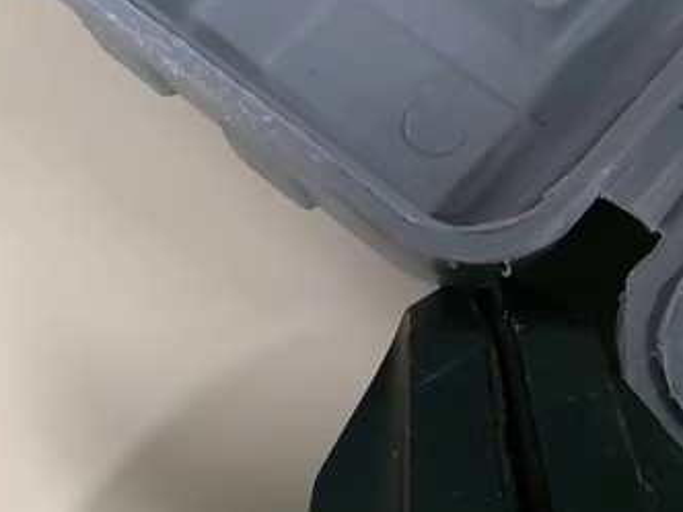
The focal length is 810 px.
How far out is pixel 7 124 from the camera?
120mm

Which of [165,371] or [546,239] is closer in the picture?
[546,239]

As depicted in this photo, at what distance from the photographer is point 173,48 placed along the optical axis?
9.6cm

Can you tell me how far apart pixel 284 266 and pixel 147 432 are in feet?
0.091

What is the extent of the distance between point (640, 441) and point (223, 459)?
5.8 cm

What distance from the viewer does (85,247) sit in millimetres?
114

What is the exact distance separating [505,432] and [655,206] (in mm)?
34

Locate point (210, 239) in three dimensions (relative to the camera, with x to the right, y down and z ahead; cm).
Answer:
(-1.7, -0.2, 11.0)

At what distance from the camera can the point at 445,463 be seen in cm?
6.0

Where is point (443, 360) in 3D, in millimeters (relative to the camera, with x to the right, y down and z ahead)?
(9, 9, 71)

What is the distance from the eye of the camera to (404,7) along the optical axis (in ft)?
0.377

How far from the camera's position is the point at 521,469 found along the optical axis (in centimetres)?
6.1

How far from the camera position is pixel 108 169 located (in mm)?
115

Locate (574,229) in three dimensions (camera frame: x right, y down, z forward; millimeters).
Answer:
(25, -3, 84)

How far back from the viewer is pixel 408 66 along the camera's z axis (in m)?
0.112

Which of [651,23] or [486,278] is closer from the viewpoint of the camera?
[486,278]

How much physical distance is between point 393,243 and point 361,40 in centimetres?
4.2

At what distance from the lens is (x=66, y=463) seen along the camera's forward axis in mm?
106

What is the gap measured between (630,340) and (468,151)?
36 millimetres

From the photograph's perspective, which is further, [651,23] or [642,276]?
[651,23]
